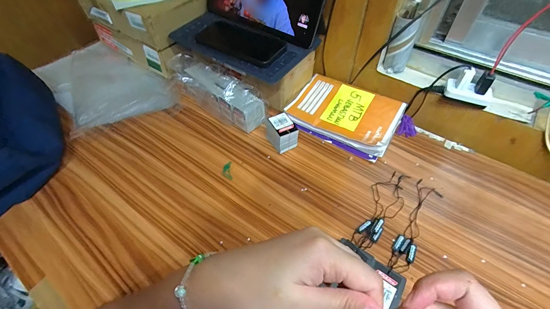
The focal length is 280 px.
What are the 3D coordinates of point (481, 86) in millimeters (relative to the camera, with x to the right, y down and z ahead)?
(343, -113, 460)

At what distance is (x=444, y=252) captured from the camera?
0.397 metres

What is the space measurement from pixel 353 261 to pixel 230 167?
0.343 meters

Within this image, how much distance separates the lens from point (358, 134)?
0.527 meters

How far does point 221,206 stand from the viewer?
1.490ft

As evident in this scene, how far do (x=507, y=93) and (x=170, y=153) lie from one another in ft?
2.028

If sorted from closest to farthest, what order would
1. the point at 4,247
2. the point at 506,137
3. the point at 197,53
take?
the point at 4,247, the point at 506,137, the point at 197,53

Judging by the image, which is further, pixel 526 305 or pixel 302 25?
pixel 302 25

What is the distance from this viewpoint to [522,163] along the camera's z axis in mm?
494

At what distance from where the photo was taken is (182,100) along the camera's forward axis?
0.611 m

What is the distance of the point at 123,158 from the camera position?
0.513 meters

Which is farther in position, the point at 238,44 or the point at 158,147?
the point at 238,44

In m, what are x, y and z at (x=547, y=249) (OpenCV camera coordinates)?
(0.389, 0.136, 0.396)

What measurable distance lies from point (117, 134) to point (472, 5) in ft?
2.218

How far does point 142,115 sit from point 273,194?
328 mm

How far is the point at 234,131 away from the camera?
1.817 ft

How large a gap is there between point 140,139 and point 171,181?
4.77 inches

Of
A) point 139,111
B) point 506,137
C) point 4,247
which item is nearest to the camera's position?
point 4,247

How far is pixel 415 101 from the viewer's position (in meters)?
0.536

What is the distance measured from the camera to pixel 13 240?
1.358 feet

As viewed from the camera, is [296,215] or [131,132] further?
[131,132]

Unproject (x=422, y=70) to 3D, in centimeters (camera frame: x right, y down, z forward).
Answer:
(29.2, -16.6, 54.9)

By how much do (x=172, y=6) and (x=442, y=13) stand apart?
51.4 cm
